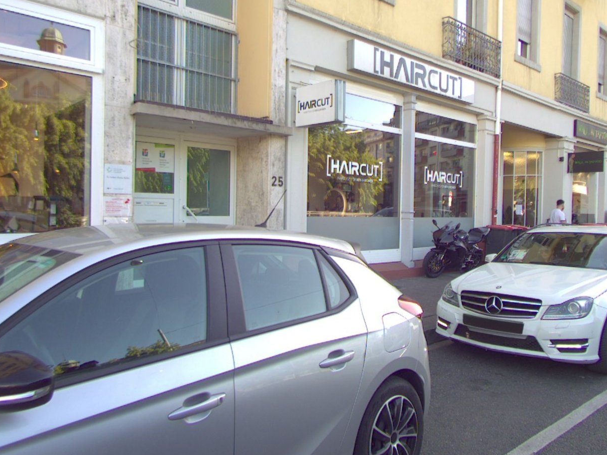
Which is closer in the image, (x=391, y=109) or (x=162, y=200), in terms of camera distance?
(x=162, y=200)

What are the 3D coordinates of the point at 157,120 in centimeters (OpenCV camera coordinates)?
(-206, -145, 694)

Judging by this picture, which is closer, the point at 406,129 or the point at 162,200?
the point at 162,200

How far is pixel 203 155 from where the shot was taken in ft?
30.3

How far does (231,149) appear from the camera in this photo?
320 inches

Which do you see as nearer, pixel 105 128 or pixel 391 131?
pixel 105 128

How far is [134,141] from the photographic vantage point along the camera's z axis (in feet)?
20.4

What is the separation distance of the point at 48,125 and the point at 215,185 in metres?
2.82

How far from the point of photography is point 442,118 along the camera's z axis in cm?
1315

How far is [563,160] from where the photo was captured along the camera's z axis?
1527cm

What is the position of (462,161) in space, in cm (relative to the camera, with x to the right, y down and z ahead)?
(386, -156, 1217)

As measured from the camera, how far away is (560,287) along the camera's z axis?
4.96 meters

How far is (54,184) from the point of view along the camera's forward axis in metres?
7.75

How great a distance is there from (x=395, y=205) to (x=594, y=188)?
1139 centimetres

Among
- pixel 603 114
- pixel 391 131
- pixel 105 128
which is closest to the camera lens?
pixel 105 128

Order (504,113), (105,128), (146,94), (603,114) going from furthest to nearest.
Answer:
(603,114) → (504,113) → (146,94) → (105,128)

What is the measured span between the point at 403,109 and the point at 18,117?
7584mm

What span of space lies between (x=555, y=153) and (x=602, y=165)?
1.32 metres

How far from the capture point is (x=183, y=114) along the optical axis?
21.0 ft

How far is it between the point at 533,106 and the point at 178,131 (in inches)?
405

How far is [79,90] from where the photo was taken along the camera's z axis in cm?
687

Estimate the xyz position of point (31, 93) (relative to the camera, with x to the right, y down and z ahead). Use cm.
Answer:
(-488, -231, 880)

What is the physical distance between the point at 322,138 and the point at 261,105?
7.87 meters
